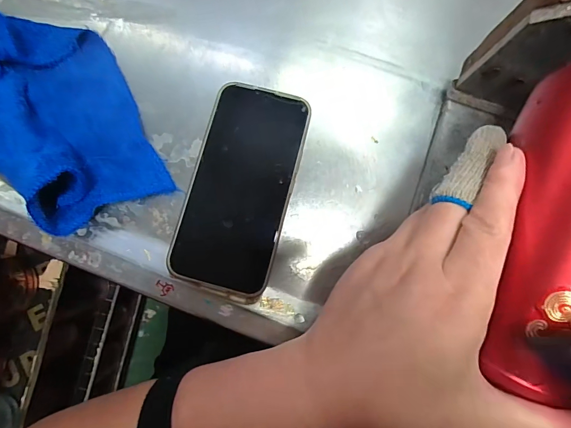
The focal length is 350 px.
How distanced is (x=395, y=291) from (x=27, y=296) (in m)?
0.416

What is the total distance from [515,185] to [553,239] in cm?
3.3

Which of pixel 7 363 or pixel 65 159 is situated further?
pixel 7 363

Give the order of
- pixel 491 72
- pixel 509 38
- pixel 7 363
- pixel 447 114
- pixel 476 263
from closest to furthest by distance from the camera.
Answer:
pixel 476 263, pixel 509 38, pixel 491 72, pixel 447 114, pixel 7 363

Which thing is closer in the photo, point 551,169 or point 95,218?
point 551,169

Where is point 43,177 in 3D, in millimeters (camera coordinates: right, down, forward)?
(-162, -24, 216)

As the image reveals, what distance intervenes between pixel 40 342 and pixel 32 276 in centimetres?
8.2

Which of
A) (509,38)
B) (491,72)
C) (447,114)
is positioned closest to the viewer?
(509,38)

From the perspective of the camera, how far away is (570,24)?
7.77 inches

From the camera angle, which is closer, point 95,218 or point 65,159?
point 65,159

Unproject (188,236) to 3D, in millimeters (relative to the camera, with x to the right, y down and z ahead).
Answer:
(-73, 16, 253)

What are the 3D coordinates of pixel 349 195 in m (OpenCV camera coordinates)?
(0.048, -0.015, 0.274)

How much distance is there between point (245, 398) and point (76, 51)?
294 millimetres

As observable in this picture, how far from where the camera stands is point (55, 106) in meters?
0.264

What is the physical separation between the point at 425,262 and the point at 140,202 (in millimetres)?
206

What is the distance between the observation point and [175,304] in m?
0.250

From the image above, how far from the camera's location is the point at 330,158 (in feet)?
0.911

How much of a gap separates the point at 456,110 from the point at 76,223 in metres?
0.307

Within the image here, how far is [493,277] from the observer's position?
0.163 m

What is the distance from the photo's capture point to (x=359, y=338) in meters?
0.173

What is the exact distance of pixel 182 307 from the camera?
24.9 centimetres

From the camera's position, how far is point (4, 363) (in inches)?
15.40

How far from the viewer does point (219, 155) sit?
0.861 ft
